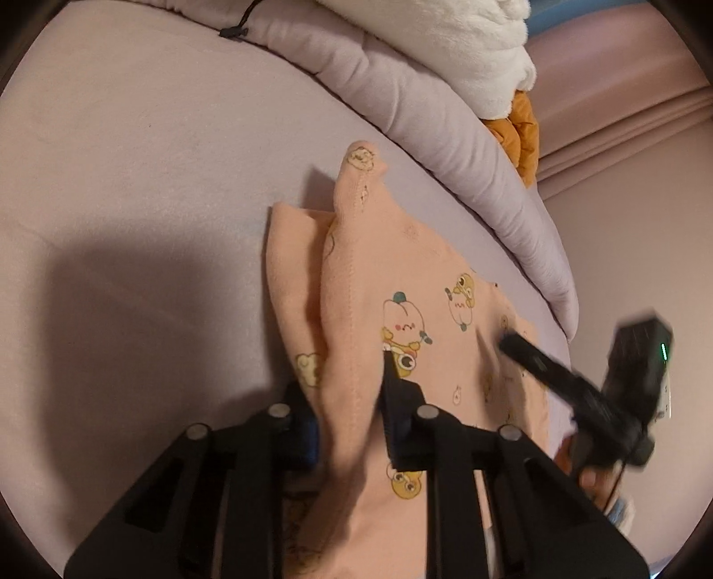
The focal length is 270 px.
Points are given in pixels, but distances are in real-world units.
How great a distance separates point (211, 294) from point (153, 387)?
0.040m

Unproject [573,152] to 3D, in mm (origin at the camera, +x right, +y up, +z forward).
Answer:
(1055, 686, 895)

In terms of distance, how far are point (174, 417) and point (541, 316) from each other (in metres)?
0.585

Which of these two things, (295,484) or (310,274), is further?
(310,274)

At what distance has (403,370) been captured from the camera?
142 mm

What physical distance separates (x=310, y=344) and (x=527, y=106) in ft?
1.822

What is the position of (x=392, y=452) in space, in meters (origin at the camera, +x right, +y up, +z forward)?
(0.011, -0.048, 0.072)

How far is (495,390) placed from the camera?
20.2 cm

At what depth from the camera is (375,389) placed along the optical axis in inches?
3.80

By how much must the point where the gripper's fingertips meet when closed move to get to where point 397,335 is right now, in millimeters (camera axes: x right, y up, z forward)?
(21, 12, 16)

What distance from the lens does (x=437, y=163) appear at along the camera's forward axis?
0.854 ft

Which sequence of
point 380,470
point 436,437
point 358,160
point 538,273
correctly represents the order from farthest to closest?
point 538,273, point 358,160, point 380,470, point 436,437

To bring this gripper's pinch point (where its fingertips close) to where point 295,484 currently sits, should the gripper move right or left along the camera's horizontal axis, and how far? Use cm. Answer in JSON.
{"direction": "left", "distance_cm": 2.3}

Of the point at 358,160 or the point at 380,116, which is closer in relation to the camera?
the point at 358,160

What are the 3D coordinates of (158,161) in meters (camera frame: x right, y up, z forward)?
(-0.087, 0.057, 0.086)

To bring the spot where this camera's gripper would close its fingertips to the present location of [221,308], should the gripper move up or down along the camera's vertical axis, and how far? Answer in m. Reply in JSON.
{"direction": "up", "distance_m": 0.029}

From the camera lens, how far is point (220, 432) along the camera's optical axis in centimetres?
7.0

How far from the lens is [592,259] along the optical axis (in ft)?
3.170

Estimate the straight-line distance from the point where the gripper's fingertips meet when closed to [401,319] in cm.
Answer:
3.8

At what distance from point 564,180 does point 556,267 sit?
1100 mm

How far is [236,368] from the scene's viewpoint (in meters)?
0.089

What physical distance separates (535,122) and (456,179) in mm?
347

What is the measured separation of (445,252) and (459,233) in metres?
0.077

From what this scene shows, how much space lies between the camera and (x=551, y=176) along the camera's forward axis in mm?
1082

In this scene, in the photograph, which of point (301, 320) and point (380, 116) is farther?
point (380, 116)

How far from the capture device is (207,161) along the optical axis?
104mm

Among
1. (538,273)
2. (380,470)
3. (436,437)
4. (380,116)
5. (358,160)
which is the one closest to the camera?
(436,437)
